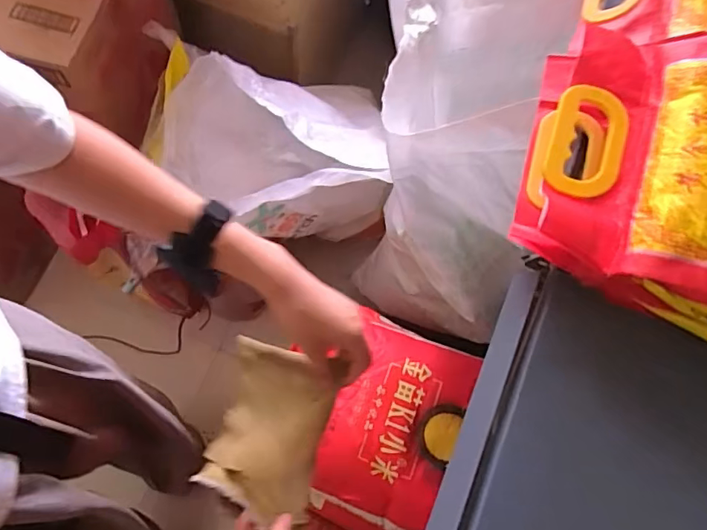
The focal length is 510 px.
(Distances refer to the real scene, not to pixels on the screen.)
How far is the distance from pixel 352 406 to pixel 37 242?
2.911 feet

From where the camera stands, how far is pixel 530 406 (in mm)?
469

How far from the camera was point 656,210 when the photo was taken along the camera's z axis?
1.221 ft

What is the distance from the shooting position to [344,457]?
65.2 centimetres

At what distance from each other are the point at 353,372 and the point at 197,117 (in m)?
0.615

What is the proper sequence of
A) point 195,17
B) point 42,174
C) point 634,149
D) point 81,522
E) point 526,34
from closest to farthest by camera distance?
point 42,174 → point 634,149 → point 81,522 → point 526,34 → point 195,17

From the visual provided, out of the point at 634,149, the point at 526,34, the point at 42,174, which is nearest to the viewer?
the point at 42,174

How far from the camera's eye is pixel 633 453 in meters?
0.431

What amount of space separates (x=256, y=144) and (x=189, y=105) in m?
0.200

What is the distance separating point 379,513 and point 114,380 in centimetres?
37.4

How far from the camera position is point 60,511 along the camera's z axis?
53.6 centimetres

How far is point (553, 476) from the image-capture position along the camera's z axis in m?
0.460

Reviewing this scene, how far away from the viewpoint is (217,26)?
1.081 m

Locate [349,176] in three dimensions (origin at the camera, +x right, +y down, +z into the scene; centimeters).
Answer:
(-0.6, -13.7, 78.9)

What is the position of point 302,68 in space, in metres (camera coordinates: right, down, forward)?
(-0.133, -0.505, 1.306)

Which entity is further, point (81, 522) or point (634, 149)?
point (81, 522)

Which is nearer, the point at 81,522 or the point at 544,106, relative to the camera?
the point at 544,106

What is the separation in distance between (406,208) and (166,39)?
513mm

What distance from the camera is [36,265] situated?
1.147m

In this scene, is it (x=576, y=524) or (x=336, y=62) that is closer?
(x=576, y=524)

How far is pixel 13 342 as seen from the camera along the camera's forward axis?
0.474m

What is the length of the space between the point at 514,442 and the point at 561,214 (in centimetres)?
22.7

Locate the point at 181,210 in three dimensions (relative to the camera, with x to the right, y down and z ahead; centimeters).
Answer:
(-13.2, -4.2, 38.5)
